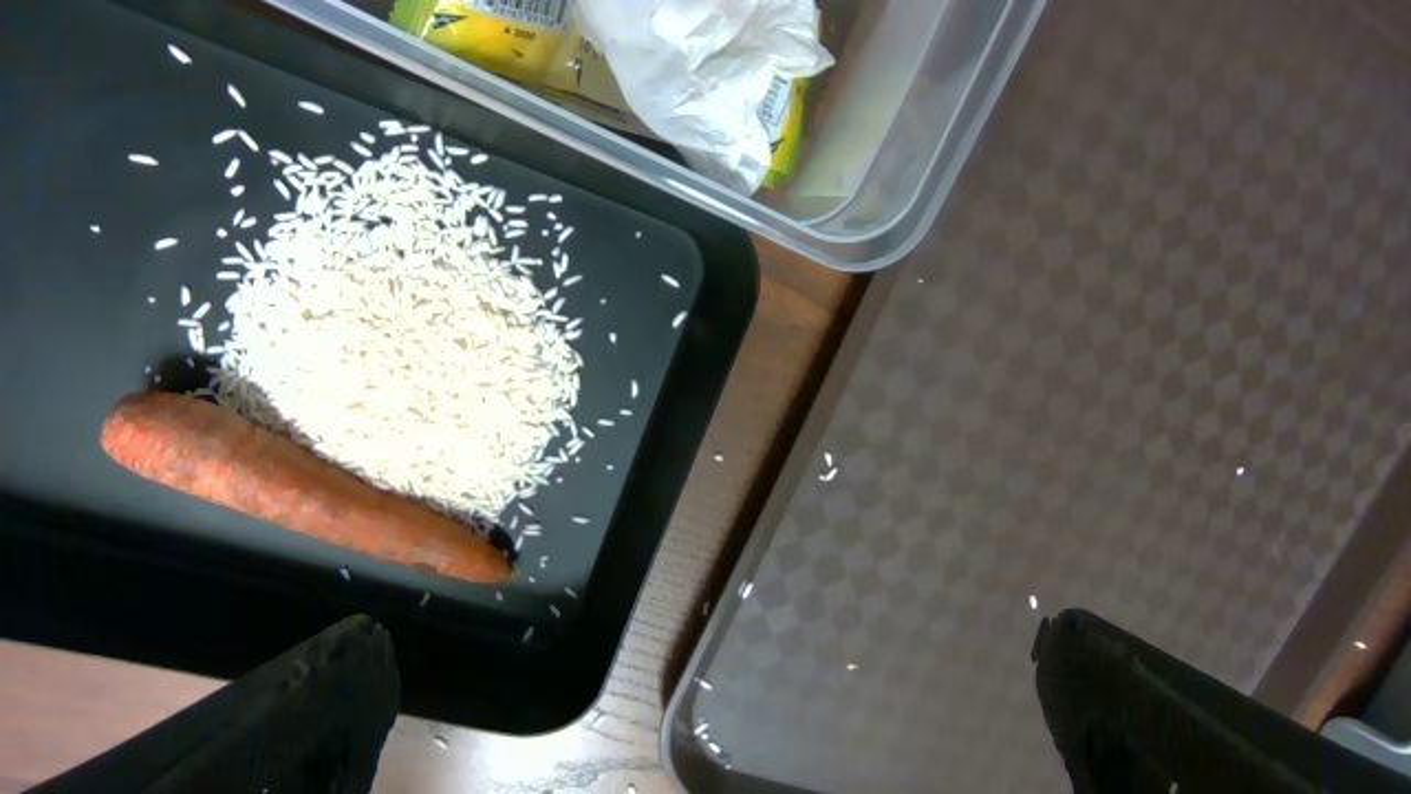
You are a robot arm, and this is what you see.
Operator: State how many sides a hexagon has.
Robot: Six sides
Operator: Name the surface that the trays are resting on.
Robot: A wooden surface
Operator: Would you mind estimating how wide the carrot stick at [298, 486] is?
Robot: ~0.023 m
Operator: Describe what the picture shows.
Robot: Seen from above between two dark gripper fingers, a black tray holds a pile of white rice and an orange carrot, beside a brown checkered tray and a clear plastic container with yellow packets and crumpled white material.
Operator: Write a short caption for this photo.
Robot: Rice and a carrot on a black tray
